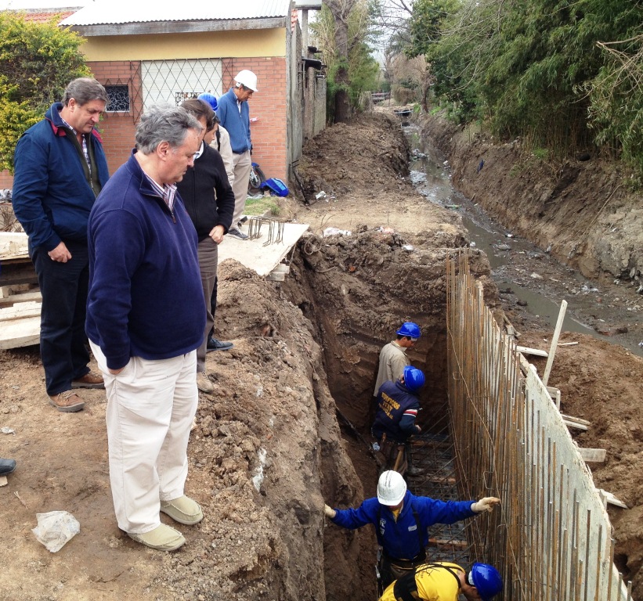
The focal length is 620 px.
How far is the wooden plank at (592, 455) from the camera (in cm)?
514.1
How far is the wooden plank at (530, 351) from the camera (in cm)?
716.4
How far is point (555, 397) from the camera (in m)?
6.137
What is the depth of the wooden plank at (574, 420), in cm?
580.1
